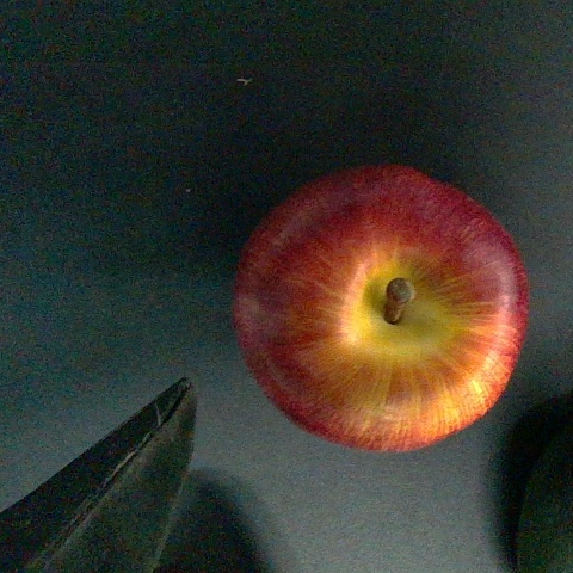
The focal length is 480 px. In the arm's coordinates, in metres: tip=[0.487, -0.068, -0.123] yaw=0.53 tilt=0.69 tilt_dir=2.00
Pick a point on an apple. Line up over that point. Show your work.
Apple: at (382, 307)
Spot straight below the gripper: (384, 396)
Error right in the image ≈ -0.001 m
Error up in the image ≈ 0.020 m
Image right, in the arm's axes = (cos(yaw), sin(yaw)) = (cos(0.53), sin(0.53)) = (0.863, 0.506)
Image up, in the arm's axes = (-sin(yaw), cos(yaw)) = (-0.506, 0.863)
Move = error right × image right + error up × image up = -0.001 × (0.863, 0.506) + 0.020 × (-0.506, 0.863) = (-0.011, 0.017) m
New position = tip + move = (0.487, -0.068) + (-0.011, 0.017) = (0.476, -0.051) m
Length of the move = √((-0.011)² + 0.017²) = 0.02025 m
Lined up already (within 0.02 m)? 0.02025 ≥ 0.02, so no
